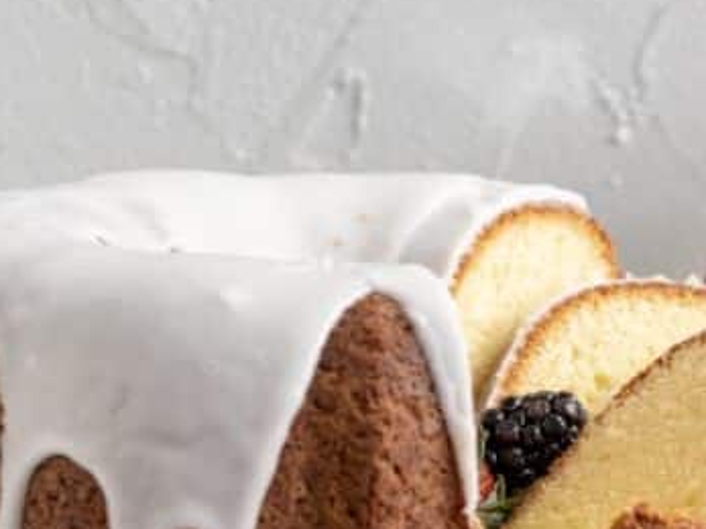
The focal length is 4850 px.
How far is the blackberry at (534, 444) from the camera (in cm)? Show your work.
Edges: (518, 395), (518, 497)
Actual span ≈ 2.2 cm
Apparent span = 497 − 395 = 102 px
Depth = focal length × actual span / apparent span = 4850 × 2.2 / 102 = 104.6 cm
